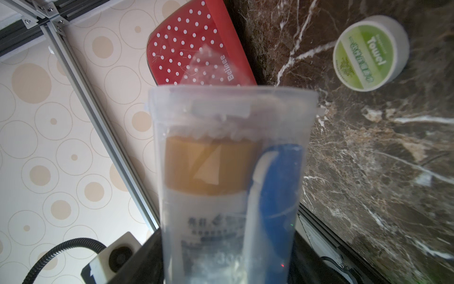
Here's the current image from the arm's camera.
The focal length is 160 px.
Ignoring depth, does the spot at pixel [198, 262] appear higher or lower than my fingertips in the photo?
lower
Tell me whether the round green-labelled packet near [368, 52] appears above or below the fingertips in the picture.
above
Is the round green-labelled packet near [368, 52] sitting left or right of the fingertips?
right
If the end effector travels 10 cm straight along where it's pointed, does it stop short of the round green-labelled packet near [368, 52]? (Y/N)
N
